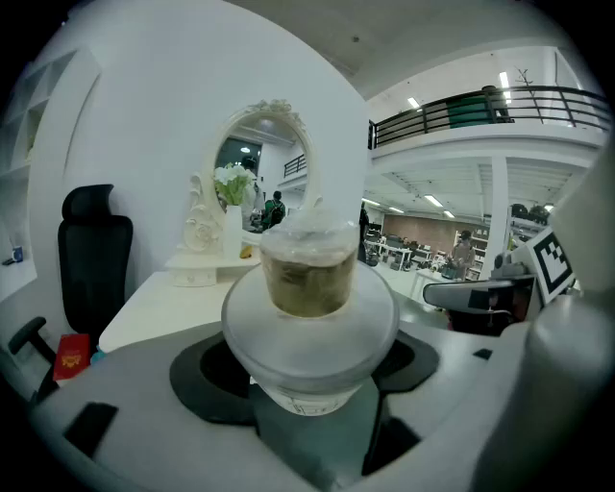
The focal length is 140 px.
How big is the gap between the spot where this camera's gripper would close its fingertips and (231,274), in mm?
593

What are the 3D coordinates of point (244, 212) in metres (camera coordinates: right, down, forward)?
(-0.296, -0.154, 0.636)

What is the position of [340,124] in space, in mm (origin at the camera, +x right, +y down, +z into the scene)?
(203, -764, 743)

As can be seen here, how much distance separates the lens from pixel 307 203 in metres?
0.730

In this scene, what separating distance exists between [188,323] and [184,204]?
0.437 meters

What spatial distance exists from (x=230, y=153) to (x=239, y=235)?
371 mm

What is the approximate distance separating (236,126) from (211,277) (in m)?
0.626

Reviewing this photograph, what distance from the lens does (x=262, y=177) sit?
0.636 meters

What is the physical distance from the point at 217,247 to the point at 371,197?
16.712 feet

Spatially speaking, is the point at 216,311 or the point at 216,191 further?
the point at 216,191

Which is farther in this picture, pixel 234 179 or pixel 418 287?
pixel 418 287

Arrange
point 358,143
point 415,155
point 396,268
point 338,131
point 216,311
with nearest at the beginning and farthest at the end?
point 216,311 < point 338,131 < point 358,143 < point 415,155 < point 396,268

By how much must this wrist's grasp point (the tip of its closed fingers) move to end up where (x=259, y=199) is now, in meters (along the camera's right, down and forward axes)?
(-0.239, -0.277, 0.549)

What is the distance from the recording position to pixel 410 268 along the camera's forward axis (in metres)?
5.277

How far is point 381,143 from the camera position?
2559mm

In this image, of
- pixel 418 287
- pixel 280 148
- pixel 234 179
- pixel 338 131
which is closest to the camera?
pixel 234 179

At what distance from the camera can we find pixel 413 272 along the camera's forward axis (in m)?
4.837

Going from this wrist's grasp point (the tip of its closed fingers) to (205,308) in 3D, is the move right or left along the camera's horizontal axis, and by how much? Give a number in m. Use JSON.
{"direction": "left", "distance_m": 0.311}

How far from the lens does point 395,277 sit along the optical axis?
13.606 feet

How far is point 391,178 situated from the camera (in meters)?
3.290

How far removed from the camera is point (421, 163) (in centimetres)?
204.8

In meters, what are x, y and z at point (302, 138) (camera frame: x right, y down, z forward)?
(-0.030, -0.541, 0.635)

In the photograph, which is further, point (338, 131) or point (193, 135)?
point (338, 131)

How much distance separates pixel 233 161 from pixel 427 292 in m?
0.753

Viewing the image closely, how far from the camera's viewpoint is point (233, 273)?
593 millimetres

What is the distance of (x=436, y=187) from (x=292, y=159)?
4720 millimetres

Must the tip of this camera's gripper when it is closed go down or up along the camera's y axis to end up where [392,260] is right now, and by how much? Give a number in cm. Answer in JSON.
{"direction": "down", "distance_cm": 56.2}
